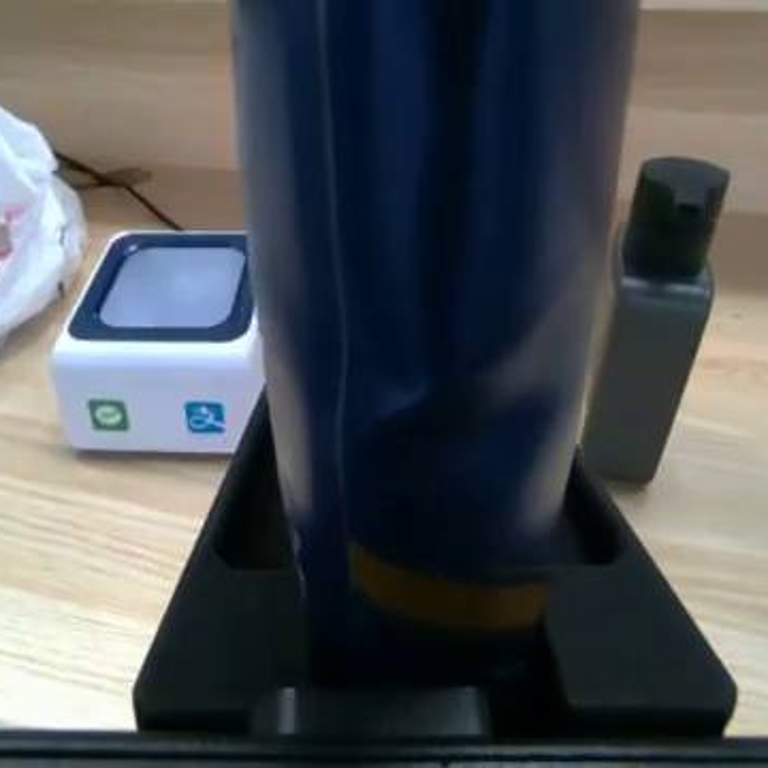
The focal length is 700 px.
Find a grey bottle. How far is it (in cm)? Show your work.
Pixel: (660, 269)
Edges: (611, 313), (704, 328)
Apparent size = sqrt((704 - 611)^2 + (328 - 313)^2) = 94 px
Actual size: about 3.4 cm
Distance from the camera = focal length * actual size / apparent size = 700 * 3.4 / 94 = 25.3 cm
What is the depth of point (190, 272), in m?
0.36
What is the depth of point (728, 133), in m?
0.52
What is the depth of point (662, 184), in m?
0.25
